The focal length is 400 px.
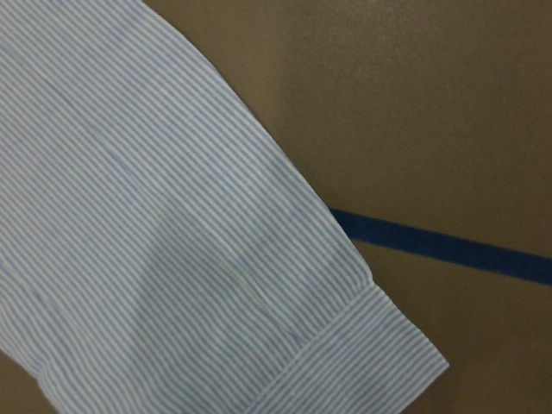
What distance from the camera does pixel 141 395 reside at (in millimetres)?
158

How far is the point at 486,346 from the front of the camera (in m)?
0.15

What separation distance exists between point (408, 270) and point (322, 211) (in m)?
0.04

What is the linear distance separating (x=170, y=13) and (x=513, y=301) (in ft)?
0.57

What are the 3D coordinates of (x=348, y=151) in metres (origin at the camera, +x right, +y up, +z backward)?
(0.028, 0.021, -0.156)

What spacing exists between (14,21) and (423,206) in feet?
0.60

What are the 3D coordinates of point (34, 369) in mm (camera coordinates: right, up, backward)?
(-99, -67, -162)

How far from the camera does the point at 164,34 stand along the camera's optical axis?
161 millimetres

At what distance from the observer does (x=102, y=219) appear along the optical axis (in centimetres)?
16.2

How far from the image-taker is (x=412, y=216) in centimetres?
15.3

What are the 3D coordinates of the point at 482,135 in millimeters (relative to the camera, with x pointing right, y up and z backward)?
(78, 27, -152)

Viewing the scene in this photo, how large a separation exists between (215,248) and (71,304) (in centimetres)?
6.4

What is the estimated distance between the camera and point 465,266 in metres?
0.15

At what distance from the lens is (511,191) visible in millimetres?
151

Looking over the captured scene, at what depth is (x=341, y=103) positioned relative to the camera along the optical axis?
15.6 centimetres

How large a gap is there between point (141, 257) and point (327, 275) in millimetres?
75

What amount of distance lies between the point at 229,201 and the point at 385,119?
0.07m

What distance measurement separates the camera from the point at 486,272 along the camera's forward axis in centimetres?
15.1
